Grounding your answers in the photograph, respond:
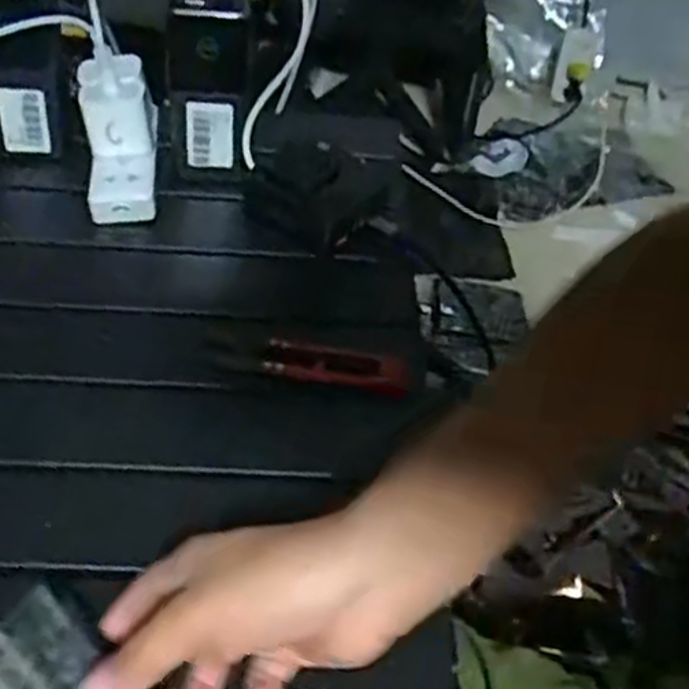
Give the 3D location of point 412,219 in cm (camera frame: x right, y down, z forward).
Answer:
(9.6, -17.6, 125.6)

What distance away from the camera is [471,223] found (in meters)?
1.304

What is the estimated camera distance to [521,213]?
4.388 feet

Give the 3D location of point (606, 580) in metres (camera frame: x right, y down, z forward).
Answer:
(0.224, 0.201, 0.779)

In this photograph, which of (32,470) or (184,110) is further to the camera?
(184,110)

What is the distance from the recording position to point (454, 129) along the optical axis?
4.821 feet

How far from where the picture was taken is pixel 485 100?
1.512 meters

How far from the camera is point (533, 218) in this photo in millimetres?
1340

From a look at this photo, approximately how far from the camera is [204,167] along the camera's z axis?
0.625 metres

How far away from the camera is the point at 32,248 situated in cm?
59.3

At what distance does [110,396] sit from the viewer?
520 millimetres

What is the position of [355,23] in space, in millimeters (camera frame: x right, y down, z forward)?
(18, -514, 1417)

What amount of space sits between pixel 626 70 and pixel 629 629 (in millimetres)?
1090

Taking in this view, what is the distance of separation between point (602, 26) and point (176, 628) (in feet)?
4.681

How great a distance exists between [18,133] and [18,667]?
384 millimetres

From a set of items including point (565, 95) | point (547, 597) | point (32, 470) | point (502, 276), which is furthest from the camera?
point (565, 95)

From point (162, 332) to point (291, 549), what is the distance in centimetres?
25.7

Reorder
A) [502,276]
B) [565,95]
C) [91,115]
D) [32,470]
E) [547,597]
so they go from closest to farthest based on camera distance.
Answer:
[32,470] → [91,115] → [547,597] → [502,276] → [565,95]

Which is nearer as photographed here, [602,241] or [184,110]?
[184,110]

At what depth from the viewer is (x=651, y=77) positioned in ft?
5.113

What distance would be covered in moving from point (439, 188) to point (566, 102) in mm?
315

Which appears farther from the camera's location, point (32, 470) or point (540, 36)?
point (540, 36)

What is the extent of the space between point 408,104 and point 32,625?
1.192 m
